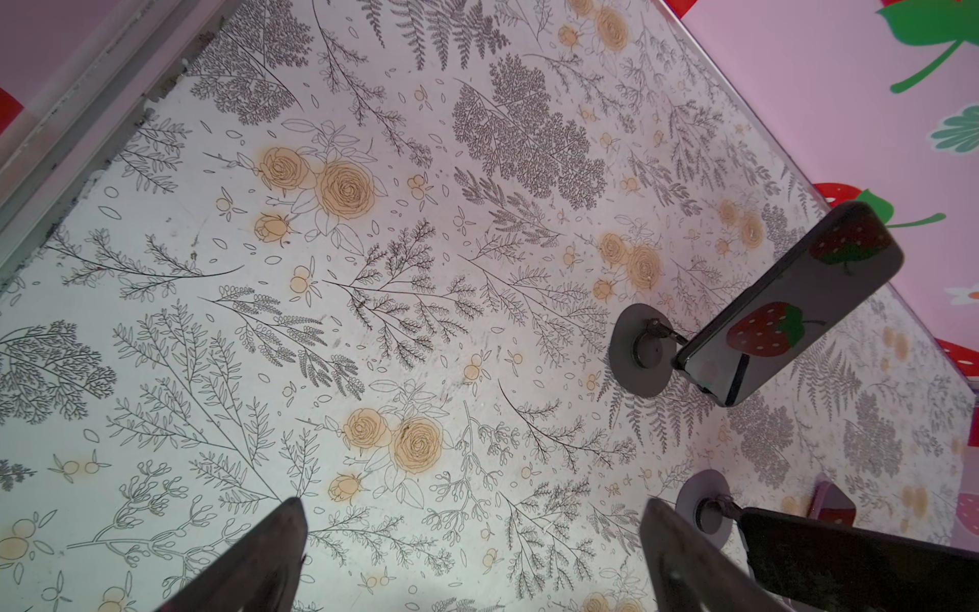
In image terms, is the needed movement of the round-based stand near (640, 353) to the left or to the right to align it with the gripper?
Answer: left
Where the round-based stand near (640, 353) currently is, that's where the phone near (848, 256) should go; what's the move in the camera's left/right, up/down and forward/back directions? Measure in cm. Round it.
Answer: left: 9, down: 7, forward: 9
